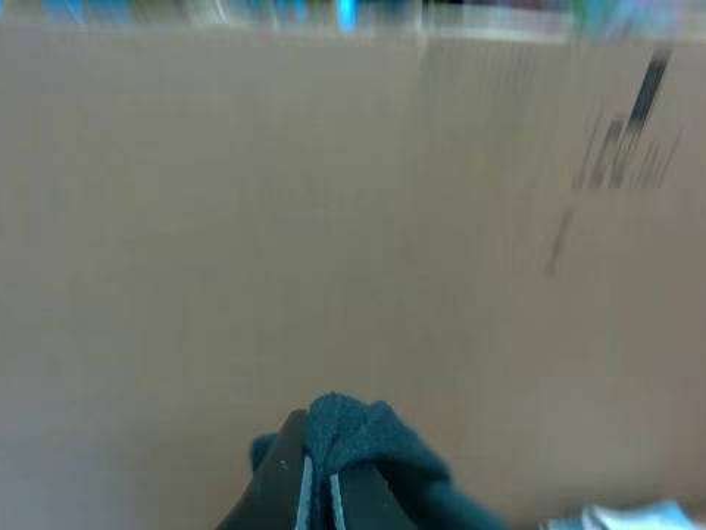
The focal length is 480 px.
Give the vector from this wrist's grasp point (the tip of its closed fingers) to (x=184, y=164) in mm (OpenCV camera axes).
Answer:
(-130, -116, 285)

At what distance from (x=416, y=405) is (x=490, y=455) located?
17.2cm

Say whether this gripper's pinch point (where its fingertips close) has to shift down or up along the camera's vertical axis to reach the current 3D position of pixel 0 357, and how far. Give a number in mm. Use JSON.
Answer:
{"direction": "down", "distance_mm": 50}

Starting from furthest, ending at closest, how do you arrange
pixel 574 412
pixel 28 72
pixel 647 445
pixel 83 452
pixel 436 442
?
1. pixel 647 445
2. pixel 574 412
3. pixel 436 442
4. pixel 83 452
5. pixel 28 72

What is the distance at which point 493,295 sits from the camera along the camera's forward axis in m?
0.54

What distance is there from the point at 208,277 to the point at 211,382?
0.408 ft

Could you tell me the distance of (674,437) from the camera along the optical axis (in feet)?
2.56

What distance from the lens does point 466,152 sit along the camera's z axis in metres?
0.45

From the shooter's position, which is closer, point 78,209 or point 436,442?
point 78,209

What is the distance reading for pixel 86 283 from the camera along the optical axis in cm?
40.4

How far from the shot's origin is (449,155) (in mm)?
443

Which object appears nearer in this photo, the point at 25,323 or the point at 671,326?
the point at 25,323

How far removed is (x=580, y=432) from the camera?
706 millimetres

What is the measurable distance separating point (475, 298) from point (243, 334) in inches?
9.94

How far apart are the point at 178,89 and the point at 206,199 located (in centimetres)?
9.0

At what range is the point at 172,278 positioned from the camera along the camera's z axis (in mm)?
422

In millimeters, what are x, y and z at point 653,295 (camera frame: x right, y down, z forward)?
(372, 37, 611)

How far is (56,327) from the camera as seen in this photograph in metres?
0.42

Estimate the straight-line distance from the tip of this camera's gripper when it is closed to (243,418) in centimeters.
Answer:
46.3

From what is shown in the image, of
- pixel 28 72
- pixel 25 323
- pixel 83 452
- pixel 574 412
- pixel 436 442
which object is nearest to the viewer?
pixel 28 72

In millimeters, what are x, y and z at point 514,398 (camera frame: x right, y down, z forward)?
(207, 172, 629)

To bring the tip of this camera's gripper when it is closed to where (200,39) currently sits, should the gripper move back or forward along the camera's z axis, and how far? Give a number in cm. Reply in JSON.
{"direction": "forward", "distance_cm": 25.0}

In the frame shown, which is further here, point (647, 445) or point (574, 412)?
point (647, 445)

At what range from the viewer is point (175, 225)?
40.1cm

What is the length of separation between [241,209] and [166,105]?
10.2 cm

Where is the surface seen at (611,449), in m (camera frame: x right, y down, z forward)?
(0.394, 0.283, 0.749)

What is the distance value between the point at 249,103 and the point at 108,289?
0.20m
